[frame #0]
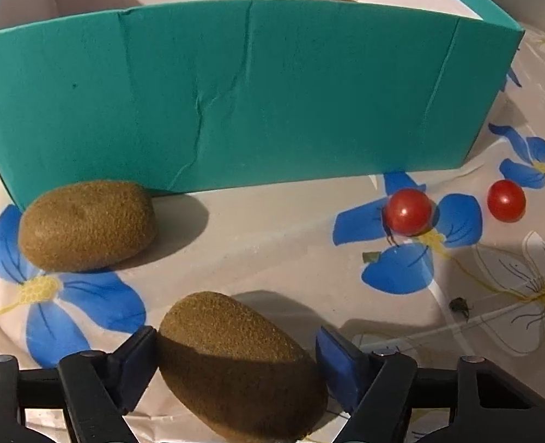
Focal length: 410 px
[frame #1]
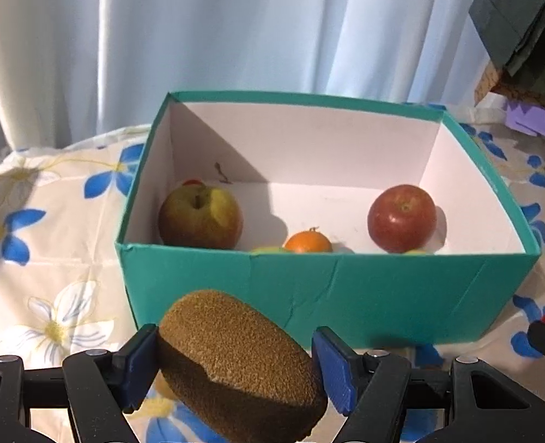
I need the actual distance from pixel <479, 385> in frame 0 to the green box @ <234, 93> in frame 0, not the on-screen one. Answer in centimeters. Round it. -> Roughly 14 cm in a straight line.
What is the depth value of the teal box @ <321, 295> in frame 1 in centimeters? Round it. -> I'd estimate 24 cm.
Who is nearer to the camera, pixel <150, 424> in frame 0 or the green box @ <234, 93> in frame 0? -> Pixel <150, 424> in frame 0.
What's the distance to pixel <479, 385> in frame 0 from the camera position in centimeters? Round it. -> Pixel <479, 385> in frame 0 sits about 8 cm away.
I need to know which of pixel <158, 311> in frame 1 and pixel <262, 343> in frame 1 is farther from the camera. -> I'd go with pixel <158, 311> in frame 1.
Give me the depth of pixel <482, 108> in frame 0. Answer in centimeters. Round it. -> The camera is 21 cm from pixel <482, 108> in frame 0.
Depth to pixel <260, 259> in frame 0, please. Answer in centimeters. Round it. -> 20 cm from the camera.
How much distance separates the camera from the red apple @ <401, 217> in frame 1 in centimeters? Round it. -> I'd estimate 35 cm.
